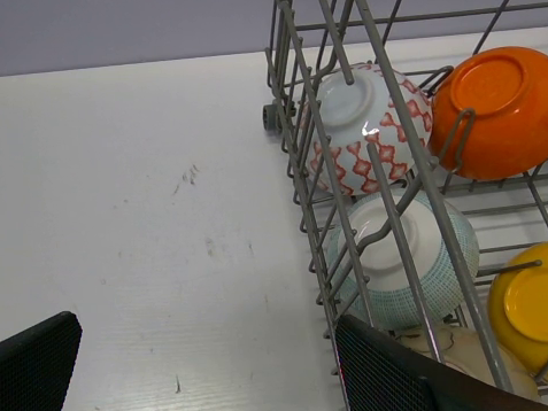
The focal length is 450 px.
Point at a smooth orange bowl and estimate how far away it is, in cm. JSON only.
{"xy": [522, 97], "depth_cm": 33.8}
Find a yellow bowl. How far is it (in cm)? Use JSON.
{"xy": [540, 305], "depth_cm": 29.6}
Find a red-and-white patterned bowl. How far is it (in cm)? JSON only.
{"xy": [359, 114], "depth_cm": 34.2}
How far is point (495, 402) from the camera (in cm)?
7.7
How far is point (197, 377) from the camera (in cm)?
38.3
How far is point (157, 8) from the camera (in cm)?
48.1
